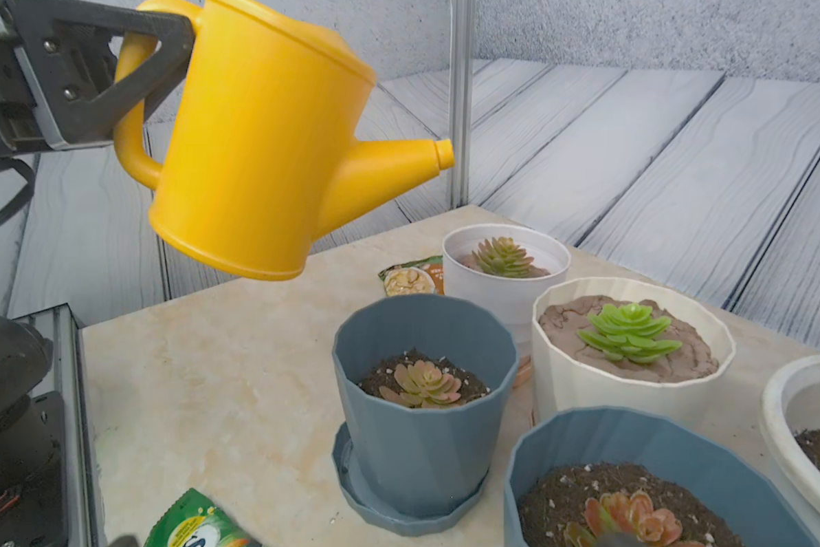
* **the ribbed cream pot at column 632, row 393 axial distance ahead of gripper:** 17 centimeters.
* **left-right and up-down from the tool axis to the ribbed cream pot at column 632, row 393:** Right by 16 centimeters; down by 11 centimeters.
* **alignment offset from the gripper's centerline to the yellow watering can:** Left by 5 centimeters; up by 4 centimeters.
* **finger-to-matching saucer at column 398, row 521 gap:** 28 centimeters.
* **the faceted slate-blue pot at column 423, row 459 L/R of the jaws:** Right.
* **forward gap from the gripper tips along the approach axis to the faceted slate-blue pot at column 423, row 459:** 17 centimeters.
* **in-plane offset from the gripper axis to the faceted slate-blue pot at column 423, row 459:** Right by 3 centimeters; down by 15 centimeters.
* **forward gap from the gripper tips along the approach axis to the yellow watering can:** 17 centimeters.
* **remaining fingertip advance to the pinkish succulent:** 23 centimeters.
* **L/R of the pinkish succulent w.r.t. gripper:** Right.
